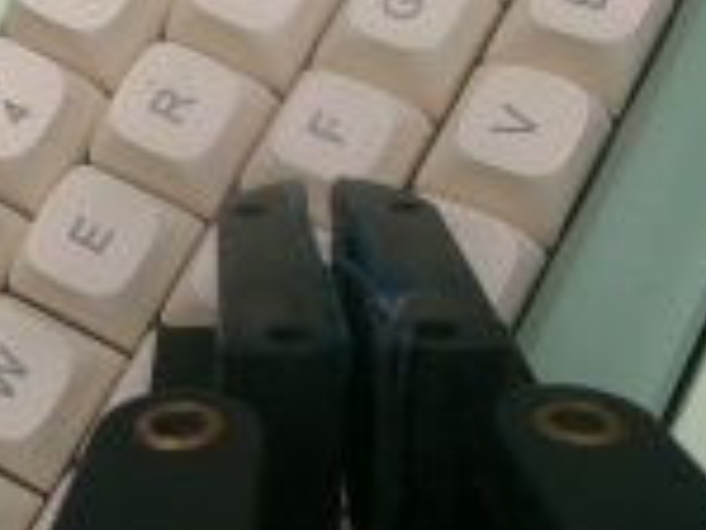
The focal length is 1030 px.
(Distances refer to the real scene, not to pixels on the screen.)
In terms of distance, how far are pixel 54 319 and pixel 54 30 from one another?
1.40 inches

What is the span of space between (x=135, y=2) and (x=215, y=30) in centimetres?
1.1

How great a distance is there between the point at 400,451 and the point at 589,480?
1.6cm

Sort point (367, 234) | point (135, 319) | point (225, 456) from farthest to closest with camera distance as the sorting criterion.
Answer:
point (135, 319) → point (367, 234) → point (225, 456)

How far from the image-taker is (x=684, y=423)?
113mm

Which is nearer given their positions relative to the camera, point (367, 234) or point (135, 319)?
point (367, 234)

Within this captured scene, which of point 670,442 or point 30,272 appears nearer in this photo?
point 670,442

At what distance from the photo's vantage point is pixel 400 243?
0.094 metres

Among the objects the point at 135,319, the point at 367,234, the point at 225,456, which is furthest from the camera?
the point at 135,319

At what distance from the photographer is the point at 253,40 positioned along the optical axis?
12.6cm

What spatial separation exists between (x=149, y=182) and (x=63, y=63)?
20 millimetres

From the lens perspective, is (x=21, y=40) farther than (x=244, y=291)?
Yes

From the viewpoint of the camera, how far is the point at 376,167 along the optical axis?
11.9cm

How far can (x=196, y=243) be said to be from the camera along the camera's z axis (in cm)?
12.1

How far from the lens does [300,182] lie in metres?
0.119

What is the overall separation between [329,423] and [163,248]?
1.73 inches

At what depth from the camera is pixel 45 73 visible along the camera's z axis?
12.2 centimetres

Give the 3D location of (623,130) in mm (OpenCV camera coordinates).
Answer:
(31, -15, 124)

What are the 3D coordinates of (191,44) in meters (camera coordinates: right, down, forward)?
(-0.020, -0.027, 0.128)

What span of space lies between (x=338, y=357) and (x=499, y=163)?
43 mm

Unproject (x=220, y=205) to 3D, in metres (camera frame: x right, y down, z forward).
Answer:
(-0.015, -0.006, 0.111)

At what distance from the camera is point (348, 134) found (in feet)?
0.393

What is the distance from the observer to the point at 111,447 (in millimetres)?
72
